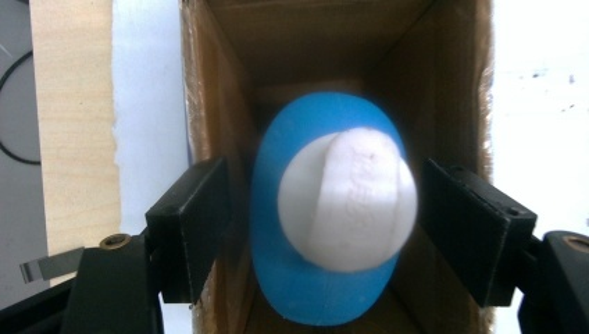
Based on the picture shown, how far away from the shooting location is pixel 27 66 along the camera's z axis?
3.080ft

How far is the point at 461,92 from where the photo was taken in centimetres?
11.0

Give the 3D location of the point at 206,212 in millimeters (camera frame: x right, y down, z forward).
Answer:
(-23, 12, 78)

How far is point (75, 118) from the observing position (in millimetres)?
278

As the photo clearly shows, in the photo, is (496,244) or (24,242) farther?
(24,242)

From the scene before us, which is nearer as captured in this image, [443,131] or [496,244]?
[496,244]

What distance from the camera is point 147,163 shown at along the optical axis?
0.267 m

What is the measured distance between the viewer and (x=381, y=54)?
0.187 metres

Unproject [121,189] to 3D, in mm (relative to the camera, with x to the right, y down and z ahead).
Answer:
(-156, 20, 270)

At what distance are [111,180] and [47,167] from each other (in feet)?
0.211

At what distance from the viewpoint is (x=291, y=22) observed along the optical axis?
0.133 meters

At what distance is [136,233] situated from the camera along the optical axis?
10.62 inches

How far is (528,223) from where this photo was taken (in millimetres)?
64

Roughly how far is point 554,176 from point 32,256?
50.98 inches

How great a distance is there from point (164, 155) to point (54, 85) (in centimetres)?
12.8

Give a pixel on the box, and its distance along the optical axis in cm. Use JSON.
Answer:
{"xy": [446, 84], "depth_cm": 12.0}

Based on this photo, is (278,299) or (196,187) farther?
(278,299)
